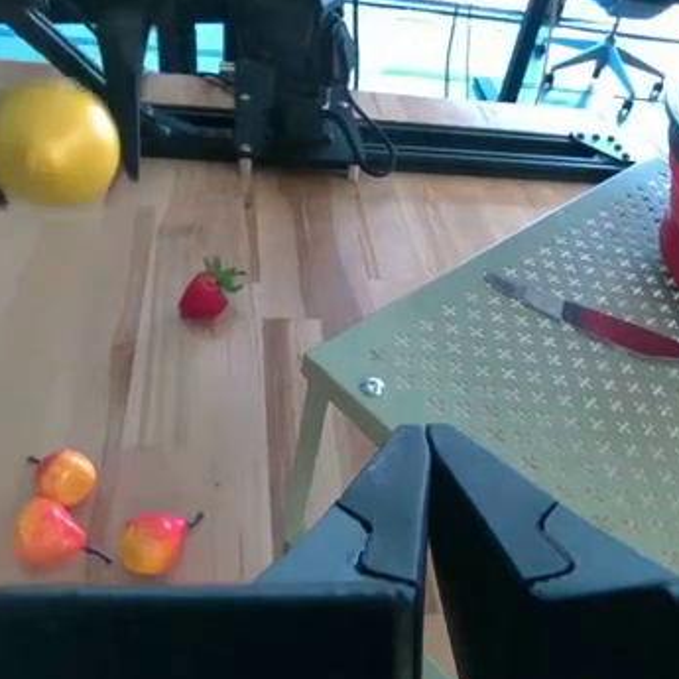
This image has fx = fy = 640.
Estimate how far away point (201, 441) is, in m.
0.397
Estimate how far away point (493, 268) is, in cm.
31.7
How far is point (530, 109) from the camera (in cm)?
80.2
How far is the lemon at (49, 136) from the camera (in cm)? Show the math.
Real span: about 4.2 cm
Edges: (49, 79), (49, 205)
Apparent span = 205 - 79 = 126 px
Depth = focal length * real span / apparent span = 640 * 4.2 / 126 = 21.3 cm
